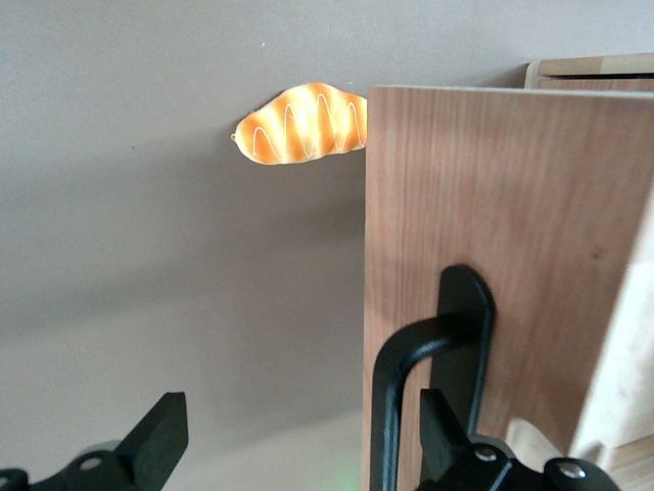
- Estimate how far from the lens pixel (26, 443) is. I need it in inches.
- 15.3 in
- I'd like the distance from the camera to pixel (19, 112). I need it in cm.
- 29.2 cm
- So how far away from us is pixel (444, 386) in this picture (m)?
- 0.164 m
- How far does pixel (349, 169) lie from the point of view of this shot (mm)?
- 388 mm
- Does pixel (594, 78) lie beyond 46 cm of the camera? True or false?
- false
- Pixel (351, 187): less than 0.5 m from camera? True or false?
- true
